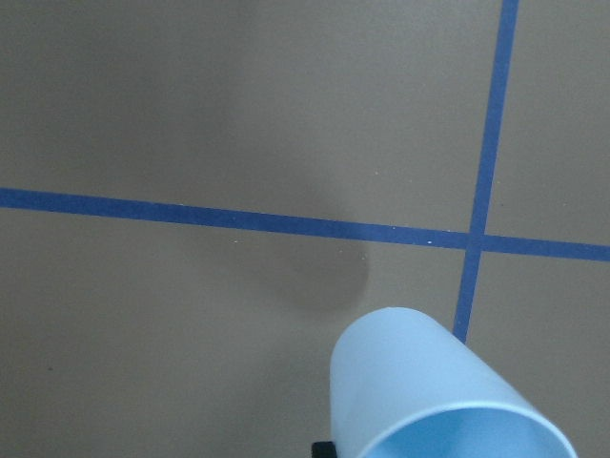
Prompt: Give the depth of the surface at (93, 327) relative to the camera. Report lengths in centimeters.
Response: 24.3 cm

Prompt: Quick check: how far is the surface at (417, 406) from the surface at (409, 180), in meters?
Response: 0.150 m

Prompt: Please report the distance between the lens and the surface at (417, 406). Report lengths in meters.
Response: 0.133 m

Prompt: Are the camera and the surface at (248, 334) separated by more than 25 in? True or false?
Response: False

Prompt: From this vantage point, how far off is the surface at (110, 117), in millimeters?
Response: 229 mm

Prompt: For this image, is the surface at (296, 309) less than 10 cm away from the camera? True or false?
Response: False

